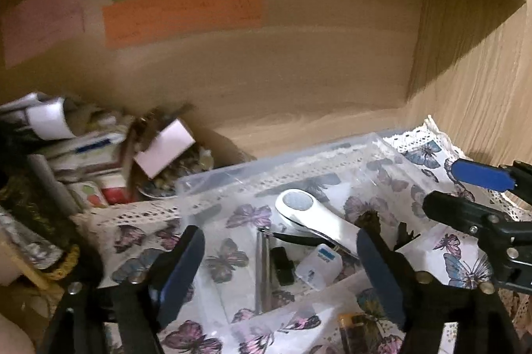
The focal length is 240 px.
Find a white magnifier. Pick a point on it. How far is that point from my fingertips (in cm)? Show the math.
Where the fingertips would meet: at (281, 229), depth ~ 13.1 cm
White magnifier: at (297, 205), depth ~ 25.6 cm
Forward = object depth - fingertip depth = 25.6 - 13.1 = 12.5 cm
Right of the fingertips ~ 1.7 cm
Down from the fingertips ~ 0.7 cm
Straight-line distance = sqrt(forward**2 + right**2 + down**2) = sqrt(12.5**2 + 1.7**2 + 0.7**2) = 12.6 cm
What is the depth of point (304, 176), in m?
0.340
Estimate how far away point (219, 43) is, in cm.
27.3
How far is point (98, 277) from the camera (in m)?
0.191
